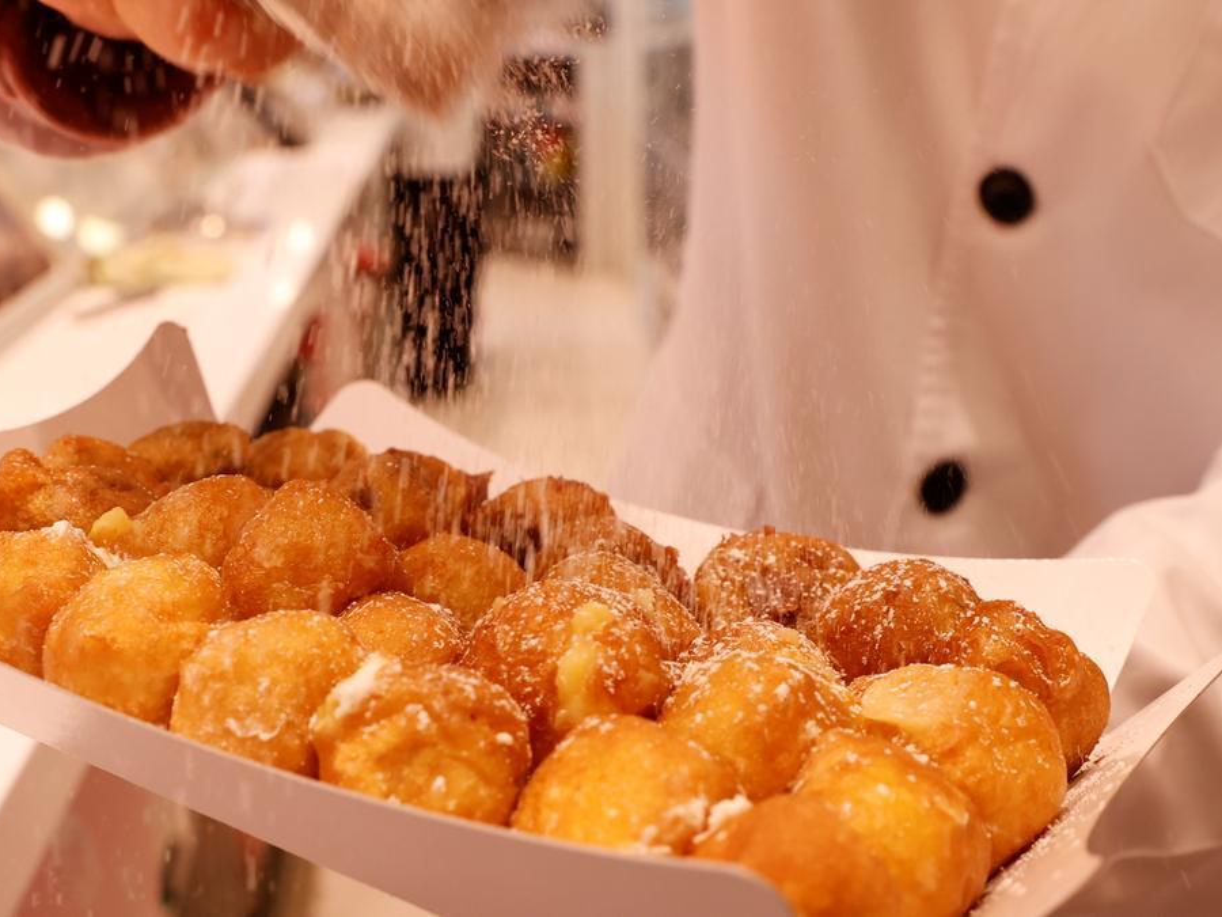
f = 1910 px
how long the fried dough ball near 625,788 is? Answer in inches.
1.7 in
Find the distance between the fried dough ball near 625,788 and the camera. Answer in inches.
14.7 in
